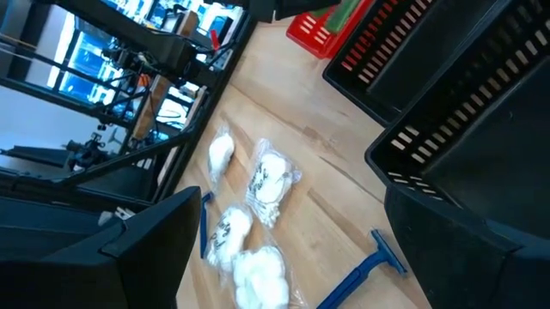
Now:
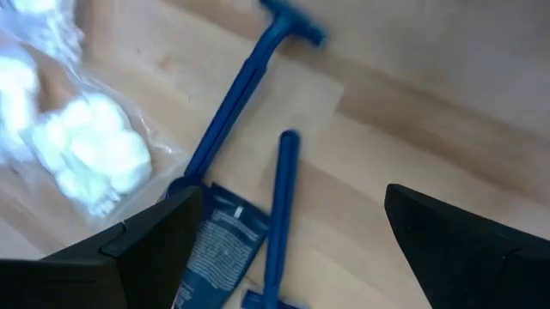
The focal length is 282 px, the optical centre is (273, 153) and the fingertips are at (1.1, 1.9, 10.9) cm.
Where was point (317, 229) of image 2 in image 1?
out of view
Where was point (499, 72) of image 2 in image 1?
out of view
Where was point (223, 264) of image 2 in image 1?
out of view
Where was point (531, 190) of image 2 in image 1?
out of view
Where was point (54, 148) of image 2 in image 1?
[243, 272]
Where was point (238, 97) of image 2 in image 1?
[346, 287]
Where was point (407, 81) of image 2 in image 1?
out of view
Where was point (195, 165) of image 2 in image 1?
out of view
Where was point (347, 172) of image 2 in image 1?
out of view
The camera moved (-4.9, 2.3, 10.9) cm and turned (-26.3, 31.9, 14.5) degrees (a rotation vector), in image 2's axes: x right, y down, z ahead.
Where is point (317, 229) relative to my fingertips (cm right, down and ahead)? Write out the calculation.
In image 1: out of view, so can't triangulate
Depth by eye ≈ 15.5 cm
Right of the camera = (x - centre x) × depth / focal length = (317 - 273) × 15.5 / 282 = 2.4 cm
Down from the camera = (y - centre y) × depth / focal length = (229 - 153) × 15.5 / 282 = 4.2 cm
Offset = (right, down, depth) - fingertips = (2.4, 4.2, 15.5) - (1.1, 1.9, 10.9) = (1.3, 2.3, 4.6) cm
Would the fingertips close on that exact spot? no
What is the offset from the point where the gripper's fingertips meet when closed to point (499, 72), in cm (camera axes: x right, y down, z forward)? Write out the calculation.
In image 1: out of view, so can't triangulate
Depth by eye ≈ 11.2 cm
Right of the camera = (x - centre x) × depth / focal length = (499 - 273) × 11.2 / 282 = 9.0 cm
Down from the camera = (y - centre y) × depth / focal length = (72 - 153) × 11.2 / 282 = -3.2 cm
Offset = (right, down, depth) - fingertips = (9.0, -3.2, 11.2) - (1.1, 1.9, 10.9) = (7.9, -5.1, 0.3) cm
Would the fingertips close on that exact spot? no
